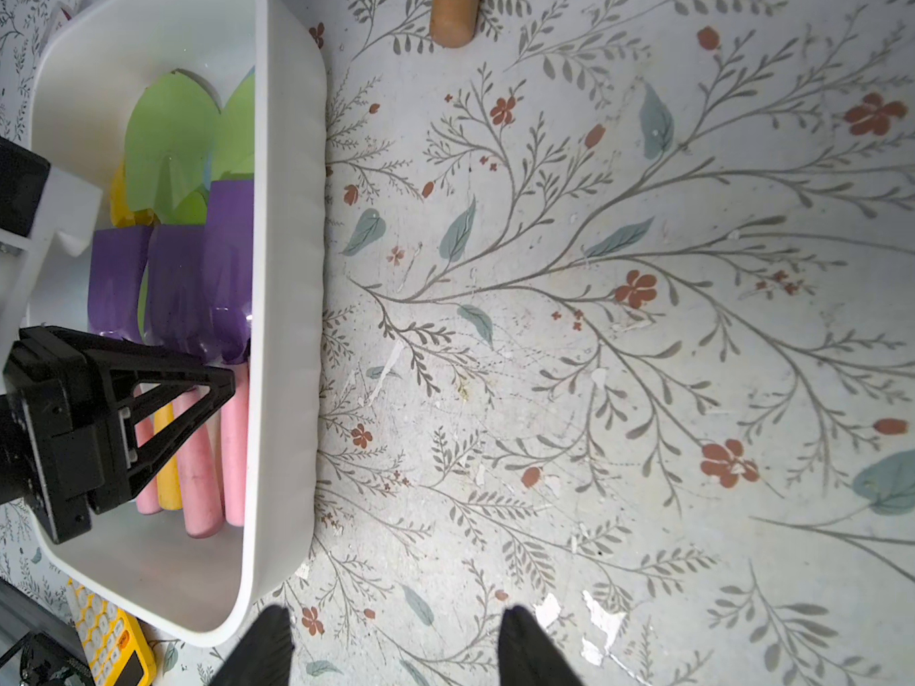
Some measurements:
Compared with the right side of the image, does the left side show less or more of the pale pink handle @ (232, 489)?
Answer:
More.
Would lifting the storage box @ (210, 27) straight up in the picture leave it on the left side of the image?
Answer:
Yes.
